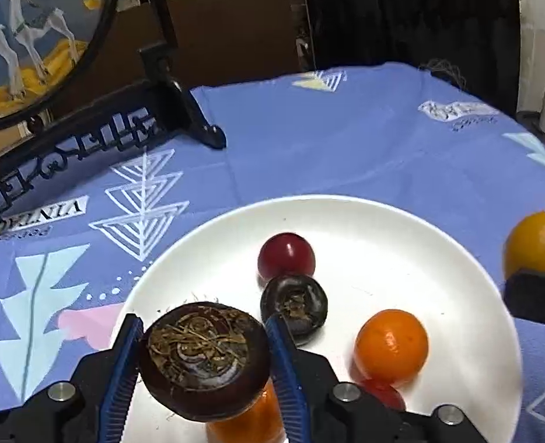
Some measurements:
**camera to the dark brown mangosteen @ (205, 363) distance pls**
Maybe 9.5 centimetres.

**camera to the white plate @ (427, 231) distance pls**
Maybe 25.9 centimetres.

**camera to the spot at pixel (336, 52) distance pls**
Maybe 105.5 centimetres.

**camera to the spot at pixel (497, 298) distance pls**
Maybe 20.6 centimetres.

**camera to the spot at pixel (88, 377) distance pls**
Maybe 7.7 centimetres.

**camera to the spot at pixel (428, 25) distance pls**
Maybe 103.0 centimetres.

